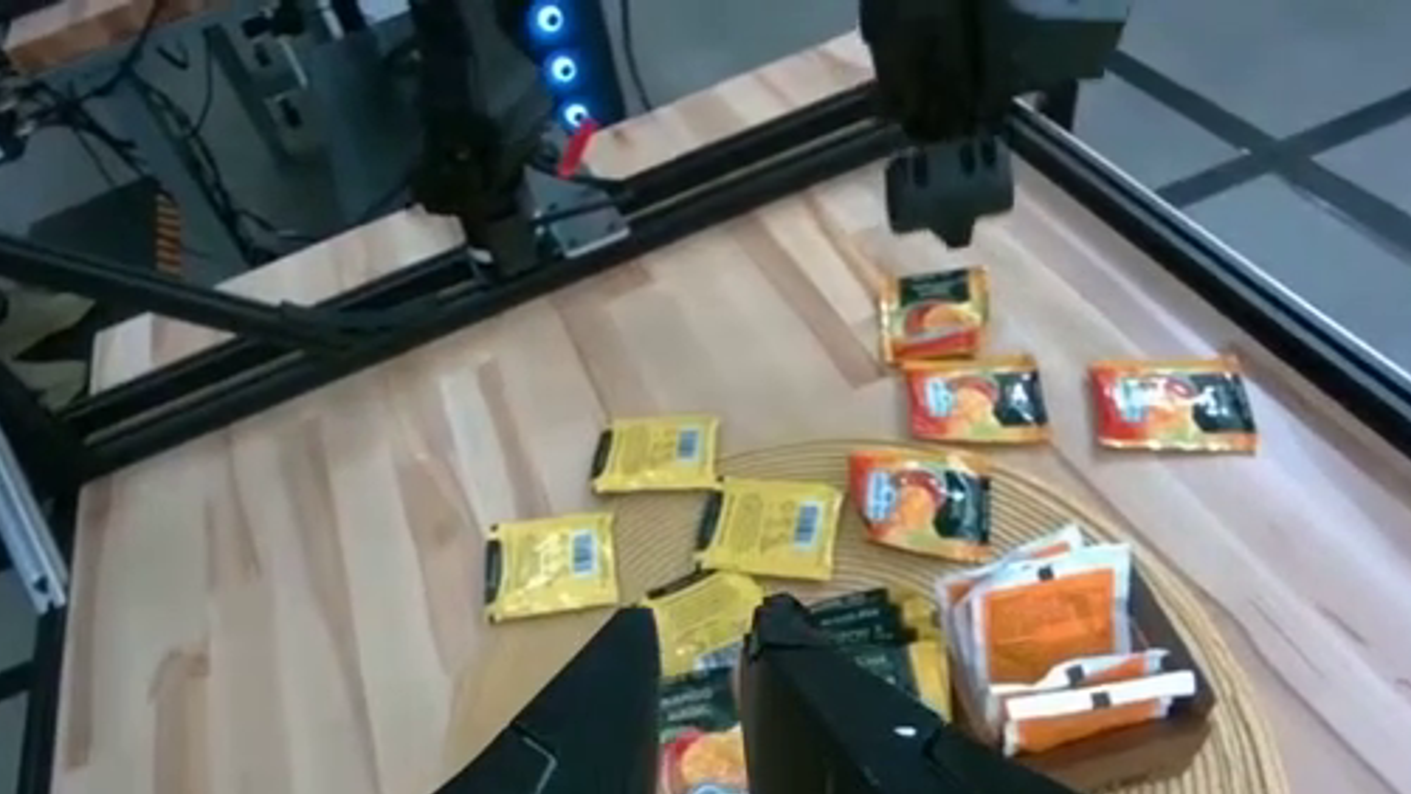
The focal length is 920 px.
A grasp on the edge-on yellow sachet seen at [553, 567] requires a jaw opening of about 2.9 inches.
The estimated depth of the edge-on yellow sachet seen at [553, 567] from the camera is 20.3 inches.
